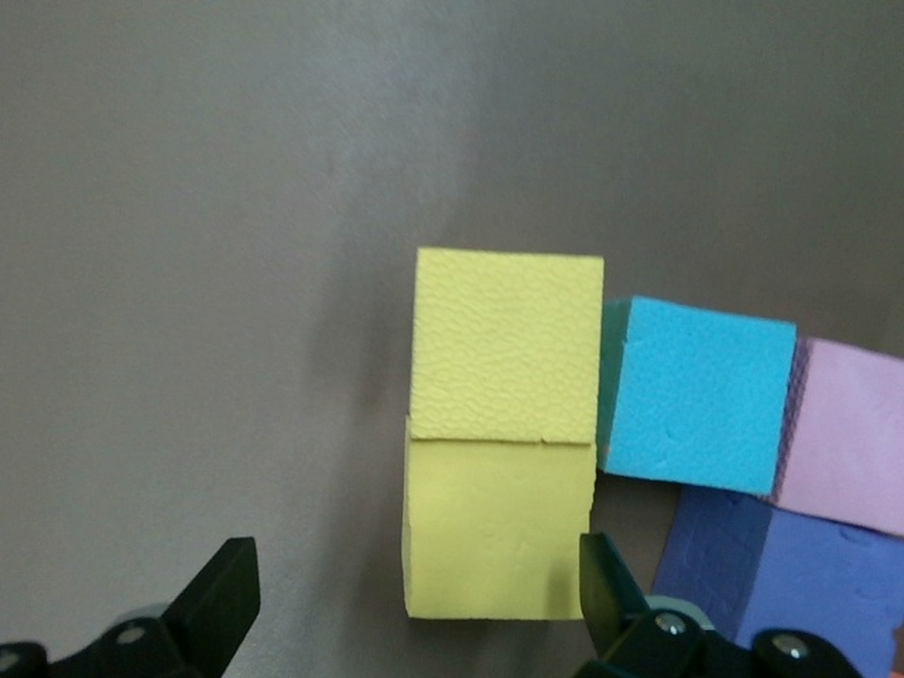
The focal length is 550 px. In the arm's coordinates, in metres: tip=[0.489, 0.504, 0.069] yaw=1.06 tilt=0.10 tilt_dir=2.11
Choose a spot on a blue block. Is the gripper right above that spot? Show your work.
Blue block: pixel (691, 394)
Where the gripper would land: (419, 529)
Error right in the picture ≈ 0.088 m
Error up in the picture ≈ 0.041 m
Picture right, in the arm's axes = (cos(yaw), sin(yaw)) = (cos(1.06), sin(1.06)) = (0.489, 0.872)
Picture up, in the arm's axes = (-sin(yaw), cos(yaw)) = (-0.872, 0.489)
Move = error right × picture right + error up × picture up = 0.088 × (0.489, 0.872) + 0.041 × (-0.872, 0.489) = (0.007, 0.097) m
Target = tip + move = (0.489, 0.504) + (0.007, 0.097) = (0.496, 0.601) m
Length of the move = √(0.007² + 0.097²) = 0.097 m
Lined up (within 0.02 m)? 0.097 ≥ 0.02, so no
